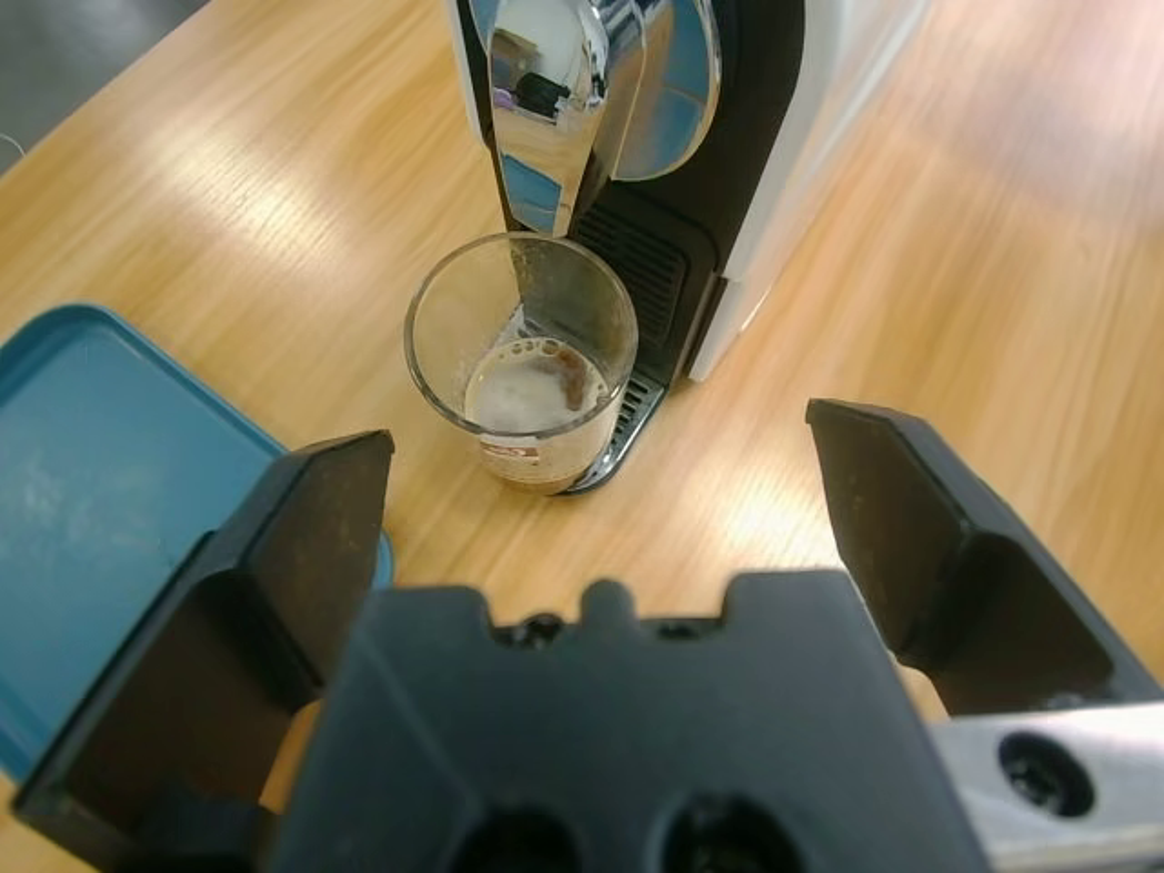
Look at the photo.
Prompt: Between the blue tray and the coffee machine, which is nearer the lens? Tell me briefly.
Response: Should be the coffee machine.

